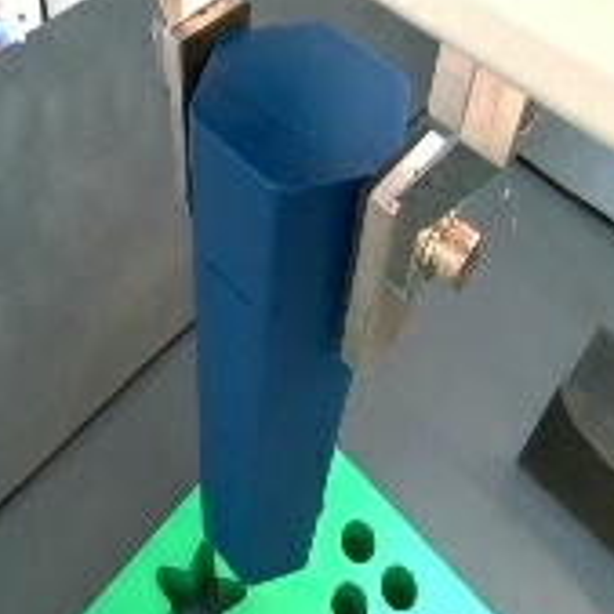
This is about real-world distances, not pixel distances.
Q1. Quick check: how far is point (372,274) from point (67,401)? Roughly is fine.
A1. approximately 14 in

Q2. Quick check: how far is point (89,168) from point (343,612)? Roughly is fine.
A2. approximately 12 in

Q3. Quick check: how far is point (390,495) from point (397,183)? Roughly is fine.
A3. approximately 13 in

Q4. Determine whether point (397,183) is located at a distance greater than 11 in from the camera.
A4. no

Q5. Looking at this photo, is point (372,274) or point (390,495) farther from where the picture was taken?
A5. point (390,495)

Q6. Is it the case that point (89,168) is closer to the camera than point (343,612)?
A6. no

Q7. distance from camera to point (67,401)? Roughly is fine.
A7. approximately 16 in

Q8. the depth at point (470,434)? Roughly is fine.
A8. approximately 18 in

